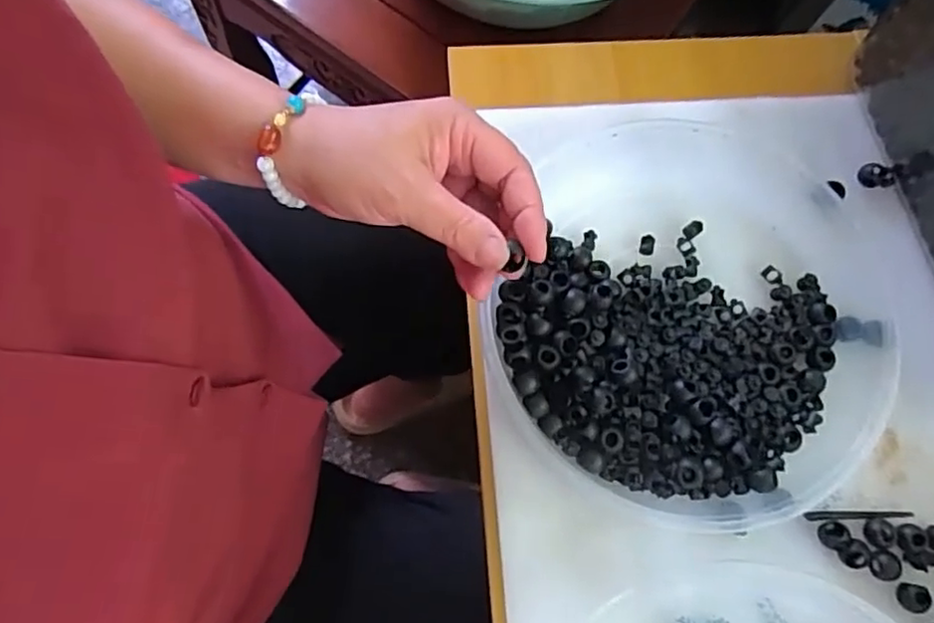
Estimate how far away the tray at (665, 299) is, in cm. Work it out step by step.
Edge pixels: (483, 323), (893, 323)
True size ≈ 23.6 cm
Size in pixels = 893 - 483 = 410 px
Focal length ≈ 640 px
Distance = focal length × true size / size in pixels = 640 × 23.6 / 410 = 36.8 cm
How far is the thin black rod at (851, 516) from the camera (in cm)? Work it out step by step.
Edge pixels: (803, 515), (913, 515)
True size ≈ 6.0 cm
Size in pixels = 913 - 803 = 110 px
Distance = focal length × true size / size in pixels = 640 × 6.0 / 110 = 34.9 cm
